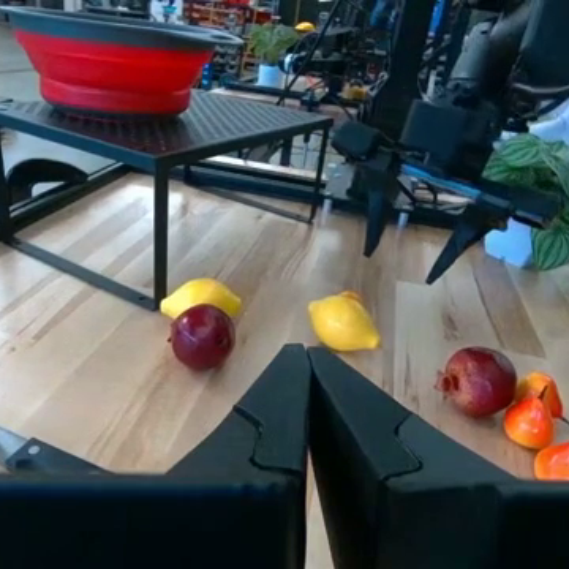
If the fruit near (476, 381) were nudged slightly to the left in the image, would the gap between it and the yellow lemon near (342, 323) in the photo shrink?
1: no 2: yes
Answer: 2
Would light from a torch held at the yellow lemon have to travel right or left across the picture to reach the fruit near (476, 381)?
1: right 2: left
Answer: 1
